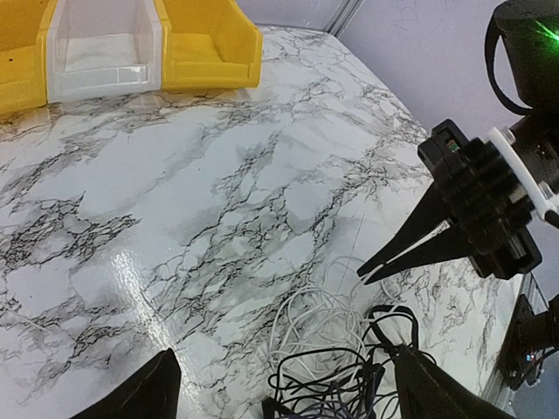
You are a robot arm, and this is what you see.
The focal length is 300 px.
Input: If a printed copy of the photo were rotated by 180 degrees once, where would the white bin near column 103, row 43 be, left or right?
(A) right
(B) left
Output: A
Input: If the robot was trying to centre the white bin near column 103, row 43, did its aim overshoot to the right?
(A) no
(B) yes
Output: B
